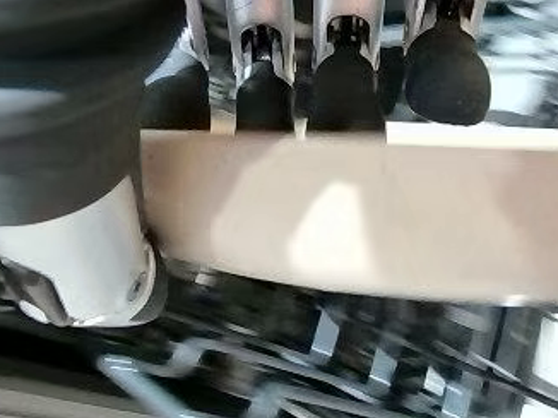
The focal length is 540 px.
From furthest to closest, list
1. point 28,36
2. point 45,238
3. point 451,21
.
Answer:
point 451,21
point 45,238
point 28,36

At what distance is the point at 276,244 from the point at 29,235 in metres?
0.044

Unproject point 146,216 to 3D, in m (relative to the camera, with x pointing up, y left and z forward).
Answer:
(-0.001, 0.024, 0.096)

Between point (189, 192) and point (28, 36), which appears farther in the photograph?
point (189, 192)

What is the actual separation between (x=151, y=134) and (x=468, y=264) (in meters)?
0.062

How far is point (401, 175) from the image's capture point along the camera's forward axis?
9.5cm

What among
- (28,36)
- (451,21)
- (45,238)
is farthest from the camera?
(451,21)

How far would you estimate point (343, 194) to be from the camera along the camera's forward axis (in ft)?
0.318

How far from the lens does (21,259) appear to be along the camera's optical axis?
0.081m

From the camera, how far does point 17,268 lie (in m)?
0.083

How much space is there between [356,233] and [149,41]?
0.053 metres

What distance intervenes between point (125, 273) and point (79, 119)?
0.124 ft

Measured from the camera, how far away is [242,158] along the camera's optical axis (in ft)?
0.321

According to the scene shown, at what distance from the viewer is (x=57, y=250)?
0.260 feet

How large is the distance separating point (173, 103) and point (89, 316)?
1.83 inches

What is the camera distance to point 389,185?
95 millimetres

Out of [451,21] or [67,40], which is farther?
[451,21]

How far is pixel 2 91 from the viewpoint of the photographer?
5.4 cm

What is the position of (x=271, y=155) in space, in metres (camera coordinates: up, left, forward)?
(0.010, 0.001, 0.097)

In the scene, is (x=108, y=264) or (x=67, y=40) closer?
(x=67, y=40)

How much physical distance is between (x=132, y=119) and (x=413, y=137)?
55mm

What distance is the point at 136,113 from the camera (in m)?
0.069

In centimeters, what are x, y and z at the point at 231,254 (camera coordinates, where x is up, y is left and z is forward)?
(-0.9, 0.9, 10.5)
